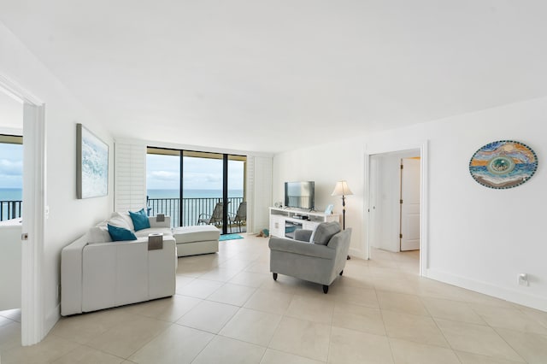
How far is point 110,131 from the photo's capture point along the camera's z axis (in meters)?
4.45

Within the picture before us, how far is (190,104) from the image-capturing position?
9.59ft

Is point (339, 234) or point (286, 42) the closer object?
point (286, 42)

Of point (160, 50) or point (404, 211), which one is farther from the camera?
point (404, 211)

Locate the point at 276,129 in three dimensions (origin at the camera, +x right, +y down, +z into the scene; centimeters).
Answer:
(5, -90, 413)

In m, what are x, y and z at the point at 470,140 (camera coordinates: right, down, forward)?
(2.55, -0.54, 3.11)

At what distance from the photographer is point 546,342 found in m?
2.02

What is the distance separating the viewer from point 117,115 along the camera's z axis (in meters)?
3.47

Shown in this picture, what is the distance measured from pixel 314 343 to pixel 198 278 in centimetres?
192

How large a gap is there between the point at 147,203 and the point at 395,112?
214 inches

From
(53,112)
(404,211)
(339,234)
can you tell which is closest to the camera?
(53,112)

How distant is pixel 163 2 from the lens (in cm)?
131

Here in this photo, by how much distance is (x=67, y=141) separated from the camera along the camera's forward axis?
2537 millimetres

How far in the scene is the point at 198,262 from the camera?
13.2ft

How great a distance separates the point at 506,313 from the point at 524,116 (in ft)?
7.06

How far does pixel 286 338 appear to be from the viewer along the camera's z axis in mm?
2029

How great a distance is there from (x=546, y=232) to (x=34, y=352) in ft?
15.9

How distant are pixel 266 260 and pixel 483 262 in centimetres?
303

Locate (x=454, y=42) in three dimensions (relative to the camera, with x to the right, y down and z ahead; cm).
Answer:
(123, -95, 164)

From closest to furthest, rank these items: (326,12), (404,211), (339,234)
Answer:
(326,12)
(339,234)
(404,211)

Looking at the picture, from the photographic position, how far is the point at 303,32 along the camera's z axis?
61.6 inches

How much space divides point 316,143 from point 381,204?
1956mm

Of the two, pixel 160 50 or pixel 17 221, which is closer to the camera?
pixel 160 50
